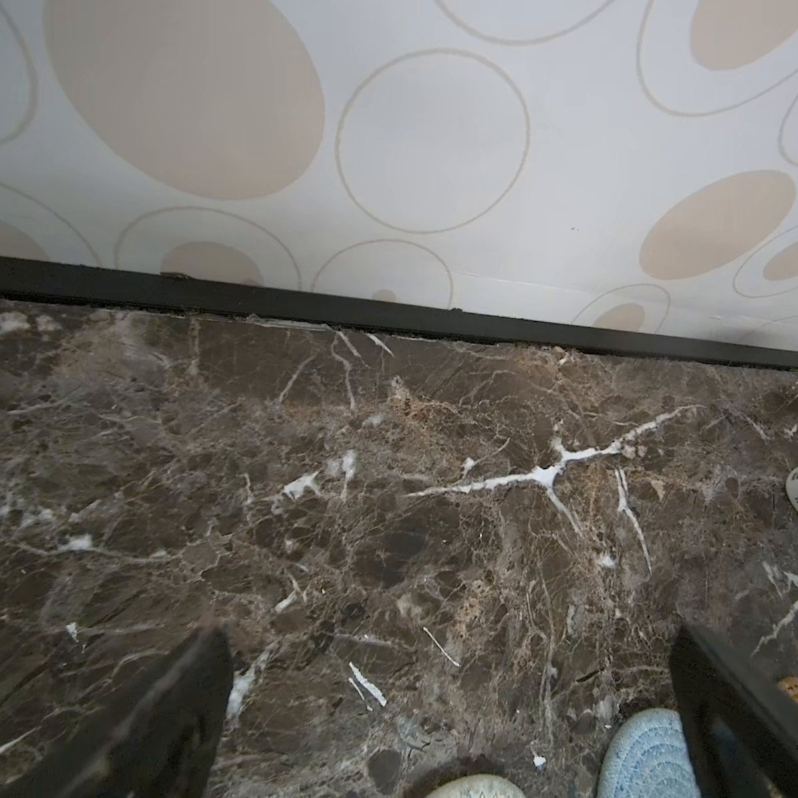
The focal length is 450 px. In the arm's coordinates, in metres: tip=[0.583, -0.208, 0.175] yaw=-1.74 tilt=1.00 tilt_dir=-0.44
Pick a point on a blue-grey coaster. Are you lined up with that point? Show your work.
Blue-grey coaster: at (646, 769)
Going straight down, the gripper lands at: (331, 647)
Error right in the picture ≈ 0.184 m
Error up in the picture ≈ -0.058 m
Picture right, in the arm's axes = (cos(yaw), sin(yaw)) = (cos(-1.74), sin(-1.74)) = (-0.168, -0.986)
Picture up, in the arm's axes = (-sin(yaw), cos(yaw)) = (0.986, -0.168)
Move = error right × picture right + error up × picture up = 0.184 × (-0.168, -0.986) + (-0.058) × (0.986, -0.168) = (-0.088, -0.172) m
Goal = tip + move = (0.583, -0.208) + (-0.088, -0.172) = (0.495, -0.380) m
Length of the move = √((-0.088)² + (-0.172)²) = 0.193 m
Lined up (within 0.02 m)? 0.193 ≥ 0.02, so no
